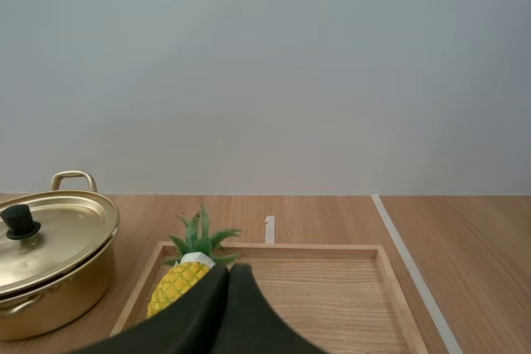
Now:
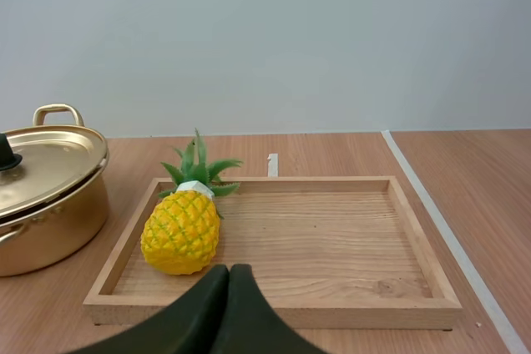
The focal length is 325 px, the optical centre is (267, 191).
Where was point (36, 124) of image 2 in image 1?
[52, 189]
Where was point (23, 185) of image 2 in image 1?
[41, 254]
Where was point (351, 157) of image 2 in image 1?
[343, 221]
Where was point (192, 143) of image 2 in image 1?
[197, 215]
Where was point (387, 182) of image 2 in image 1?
[375, 251]
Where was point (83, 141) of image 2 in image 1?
[96, 207]
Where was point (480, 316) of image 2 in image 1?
out of view
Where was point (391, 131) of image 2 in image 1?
[381, 195]
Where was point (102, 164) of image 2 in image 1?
[114, 233]
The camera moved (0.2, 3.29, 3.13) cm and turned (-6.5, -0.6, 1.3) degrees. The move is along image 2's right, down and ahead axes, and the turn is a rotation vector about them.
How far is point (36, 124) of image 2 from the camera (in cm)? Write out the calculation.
Same point in image 1: (52, 189)
Lens distortion: small
Corrected for the turn = (52, 189) rotated by (6.5, 0.6, -1.3) degrees = (55, 157)
Disparity in y = 157 - 124 = 33 px
Pixels from centre = 157 - 191 = -34 px
Depth = (focal length × move down - pixels from centre × move ahead) / disparity = (325 × 3.29 - (-34) × 3.13) / 33 = (1069.25 - (-106.42)) / 33 = 1175.67 / 33 = 35.6 cm
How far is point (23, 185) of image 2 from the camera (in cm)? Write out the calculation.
Same point in image 1: (41, 254)
Lens distortion: small
Corrected for the turn = (41, 254) rotated by (6.5, 0.6, -1.3) degrees = (51, 221)
Disparity in y = 221 - 185 = 36 px
Pixels from centre = 221 - 191 = 30 px
Depth = (focal length × move down - pixels from centre × move ahead) / disparity = (325 × 3.29 - 30 × 3.13) / 36 = (1069.25 - 93.9) / 36 = 975.35 / 36 = 27.1 cm
